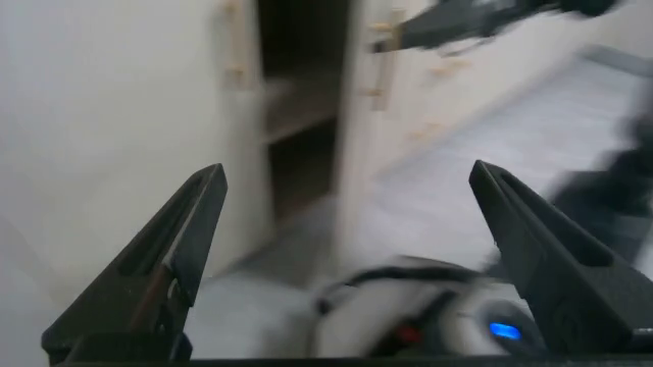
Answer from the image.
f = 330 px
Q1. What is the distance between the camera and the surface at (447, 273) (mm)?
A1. 676 mm.

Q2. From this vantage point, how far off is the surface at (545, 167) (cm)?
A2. 136.0 cm.

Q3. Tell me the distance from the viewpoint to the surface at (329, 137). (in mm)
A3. 1098 mm.

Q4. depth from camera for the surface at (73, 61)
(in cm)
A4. 35.4 cm.

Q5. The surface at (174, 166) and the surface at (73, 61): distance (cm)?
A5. 20.1 cm.

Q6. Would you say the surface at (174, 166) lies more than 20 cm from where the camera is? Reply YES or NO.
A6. YES.

